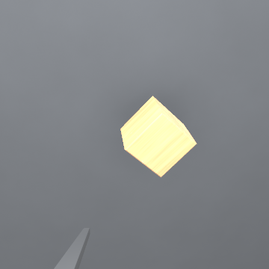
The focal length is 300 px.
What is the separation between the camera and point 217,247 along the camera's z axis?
1.098 feet

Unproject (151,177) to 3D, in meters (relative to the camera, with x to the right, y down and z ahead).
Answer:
(0.017, 0.041, 0.282)

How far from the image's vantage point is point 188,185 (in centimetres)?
29.2

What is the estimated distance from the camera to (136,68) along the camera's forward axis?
0.235 m

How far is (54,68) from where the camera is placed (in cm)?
22.8

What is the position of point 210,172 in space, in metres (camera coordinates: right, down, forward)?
(0.075, 0.037, 0.288)

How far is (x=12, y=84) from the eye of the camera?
0.752 ft

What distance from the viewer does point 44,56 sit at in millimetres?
223

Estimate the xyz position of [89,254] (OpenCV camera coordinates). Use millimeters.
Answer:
(-46, 125, 314)

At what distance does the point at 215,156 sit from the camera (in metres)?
0.281

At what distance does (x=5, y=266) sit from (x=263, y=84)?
0.995 ft

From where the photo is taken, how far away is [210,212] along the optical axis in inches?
12.24

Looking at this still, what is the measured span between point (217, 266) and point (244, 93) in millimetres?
214

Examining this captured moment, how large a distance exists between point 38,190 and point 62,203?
0.026 meters

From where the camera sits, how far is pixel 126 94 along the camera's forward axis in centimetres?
24.4
